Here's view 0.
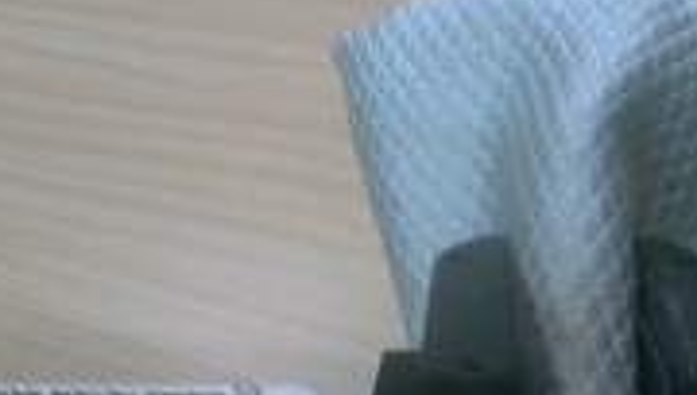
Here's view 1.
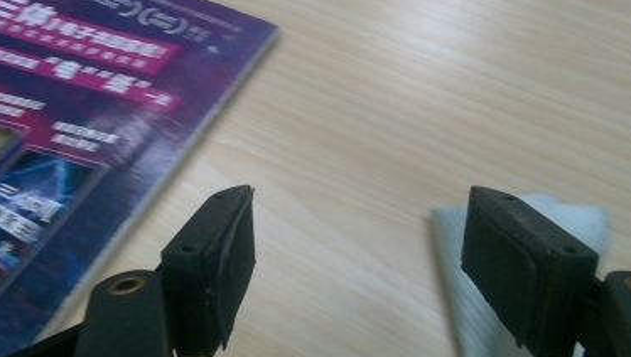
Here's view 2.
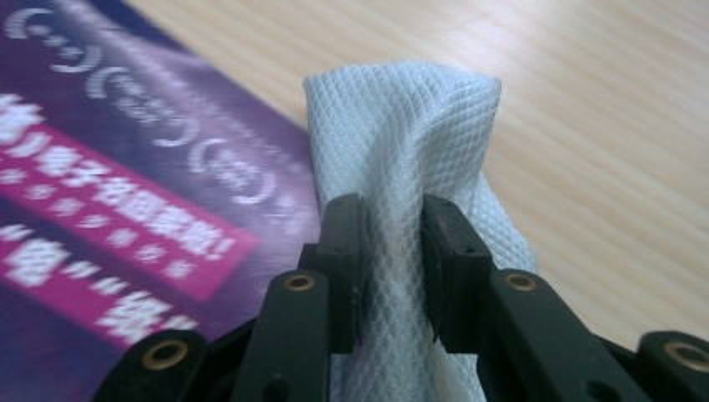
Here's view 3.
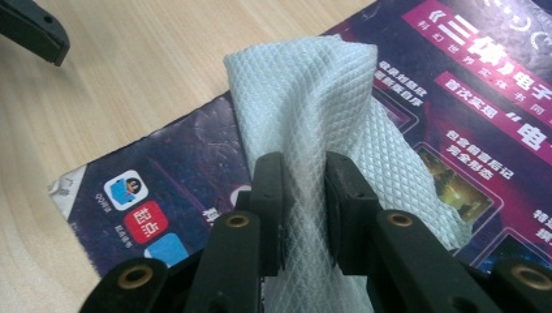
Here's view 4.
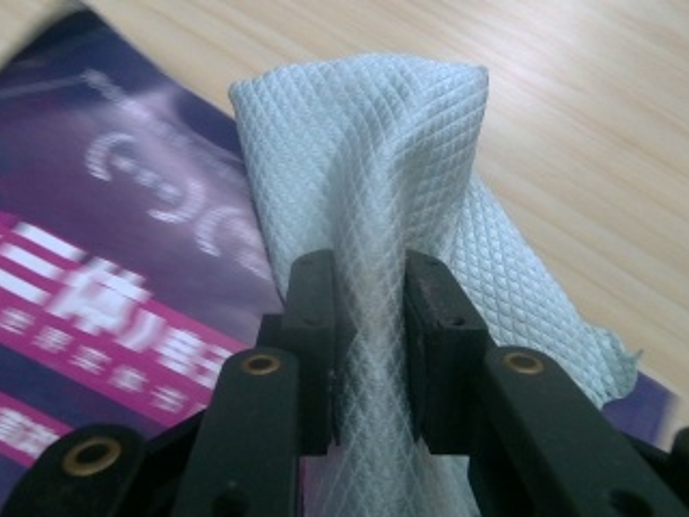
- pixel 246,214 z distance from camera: 12.1 cm
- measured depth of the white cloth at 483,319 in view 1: 14.8 cm
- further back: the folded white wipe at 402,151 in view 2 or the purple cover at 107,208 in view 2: The purple cover
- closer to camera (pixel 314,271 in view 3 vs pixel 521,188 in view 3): Pixel 314,271 in view 3
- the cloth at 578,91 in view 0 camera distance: 9.5 cm
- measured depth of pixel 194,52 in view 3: 15.0 cm
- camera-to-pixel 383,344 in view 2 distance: 8.2 cm
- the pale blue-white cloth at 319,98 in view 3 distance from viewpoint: 8.8 cm
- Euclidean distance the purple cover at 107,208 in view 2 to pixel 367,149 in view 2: 8.7 cm
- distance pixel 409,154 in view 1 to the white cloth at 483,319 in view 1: 8.4 cm
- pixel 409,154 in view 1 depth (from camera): 18.8 cm
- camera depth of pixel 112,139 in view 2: 12.7 cm
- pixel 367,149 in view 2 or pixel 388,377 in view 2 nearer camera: Pixel 388,377 in view 2
